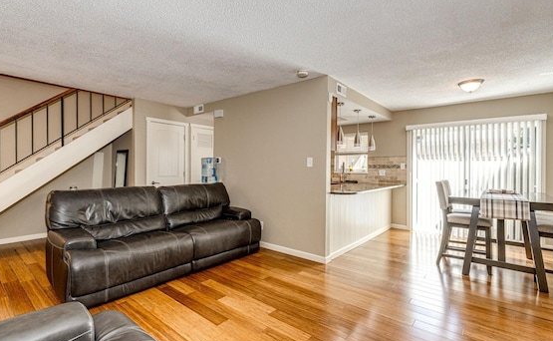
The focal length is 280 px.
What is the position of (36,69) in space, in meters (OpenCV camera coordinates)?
(-2.91, -1.22, 3.46)

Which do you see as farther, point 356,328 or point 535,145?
point 535,145

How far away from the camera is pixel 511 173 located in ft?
14.4

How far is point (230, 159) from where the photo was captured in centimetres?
471

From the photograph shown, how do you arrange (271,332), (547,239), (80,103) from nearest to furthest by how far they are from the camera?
(271,332), (547,239), (80,103)

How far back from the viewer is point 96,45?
279cm

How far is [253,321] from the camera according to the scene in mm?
2181

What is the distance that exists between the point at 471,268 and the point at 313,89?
2907 mm

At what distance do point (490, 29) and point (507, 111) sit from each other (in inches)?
109

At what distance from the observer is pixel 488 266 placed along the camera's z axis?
316 centimetres

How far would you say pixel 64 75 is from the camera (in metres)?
3.71

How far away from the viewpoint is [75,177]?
5.04 m

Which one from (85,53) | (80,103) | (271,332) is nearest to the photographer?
(271,332)

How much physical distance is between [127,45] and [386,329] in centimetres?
340

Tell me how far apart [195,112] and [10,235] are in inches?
138

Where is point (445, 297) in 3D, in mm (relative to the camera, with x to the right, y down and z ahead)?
(1570, 1179, 2563)

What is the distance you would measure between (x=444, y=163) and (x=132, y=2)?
16.9 feet

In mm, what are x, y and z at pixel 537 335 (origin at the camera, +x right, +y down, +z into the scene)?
(1867, 1180, 1967)

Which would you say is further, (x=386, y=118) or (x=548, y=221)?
(x=386, y=118)

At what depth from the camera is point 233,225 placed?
11.9 feet

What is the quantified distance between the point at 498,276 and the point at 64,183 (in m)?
6.47

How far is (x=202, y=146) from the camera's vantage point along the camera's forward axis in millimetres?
5983

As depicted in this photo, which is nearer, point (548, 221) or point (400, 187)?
point (548, 221)
